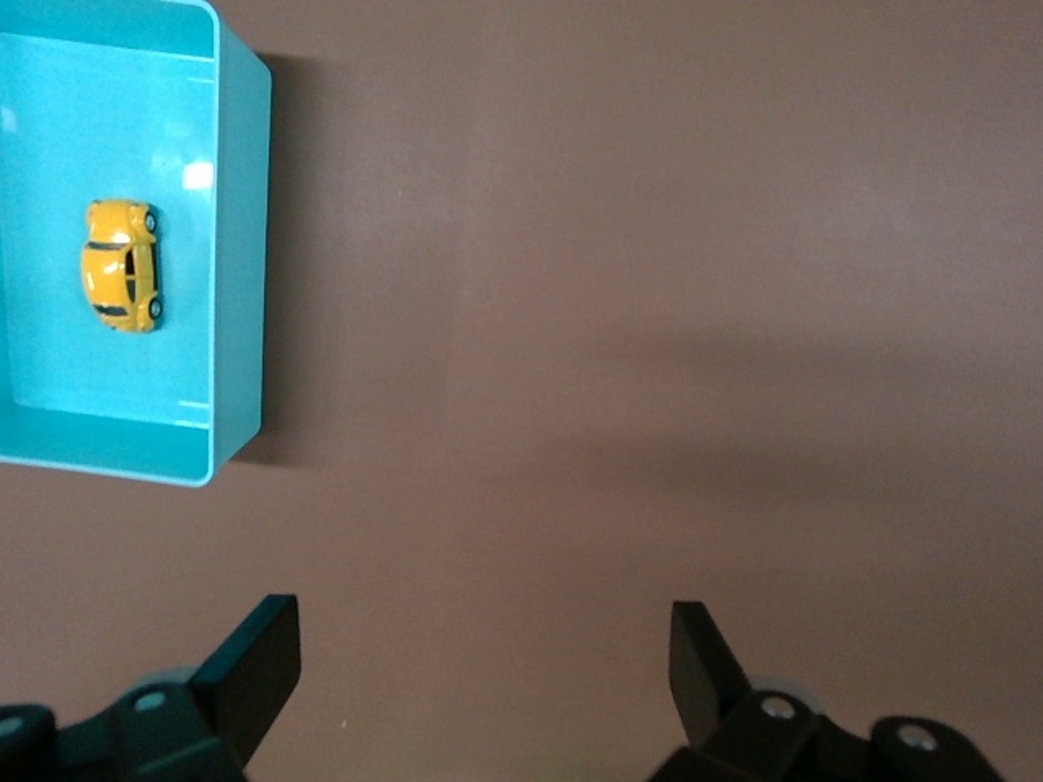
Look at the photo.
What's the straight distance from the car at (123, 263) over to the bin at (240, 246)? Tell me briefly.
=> distance from the car at (123, 263) to the bin at (240, 246) is roughly 10.5 centimeters
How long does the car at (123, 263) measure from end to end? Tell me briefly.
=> At full length, the car at (123, 263) measures close to 10.2 centimeters.
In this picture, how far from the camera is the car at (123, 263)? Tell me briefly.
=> From where the picture was taken, the car at (123, 263) is about 48.6 centimeters away.
